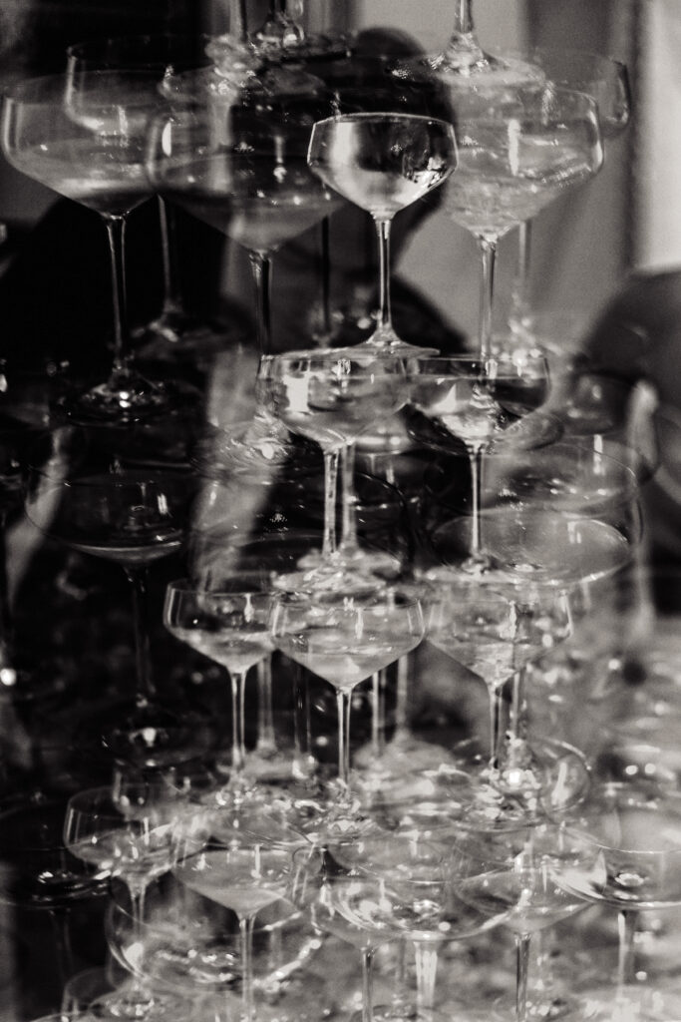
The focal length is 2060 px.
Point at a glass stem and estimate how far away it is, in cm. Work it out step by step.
Position in the image: (118, 290)
Opposite edges: (116, 217), (120, 372)
Apparent size = √((120 − 116)² + (372 − 217)²) = 155 px
Actual size ≈ 8.4 cm
Depth = focal length × actual size ÷ apparent size = 2060 × 8.4 ÷ 155 = 111.6 cm
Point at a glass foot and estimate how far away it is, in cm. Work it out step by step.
Position in the image: (117, 400)
Opposite edges: (56, 408), (171, 394)
Apparent size = √((171 − 56)² + (408 − 394)²) = 116 px
Actual size ≈ 6.2 cm
Depth = focal length × actual size ÷ apparent size = 2060 × 6.2 ÷ 116 = 110.1 cm
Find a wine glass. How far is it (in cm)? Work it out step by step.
Position in the image: (132, 537)
Opposite edges: (92, 429), (163, 761)
Apparent size = √((163 − 92)² + (761 − 429)²) = 340 px
Actual size ≈ 18.0 cm
Depth = focal length × actual size ÷ apparent size = 2060 × 18.0 ÷ 340 = 109.1 cm
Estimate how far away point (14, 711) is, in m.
1.244
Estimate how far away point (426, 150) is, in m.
0.969
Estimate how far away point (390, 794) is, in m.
1.142
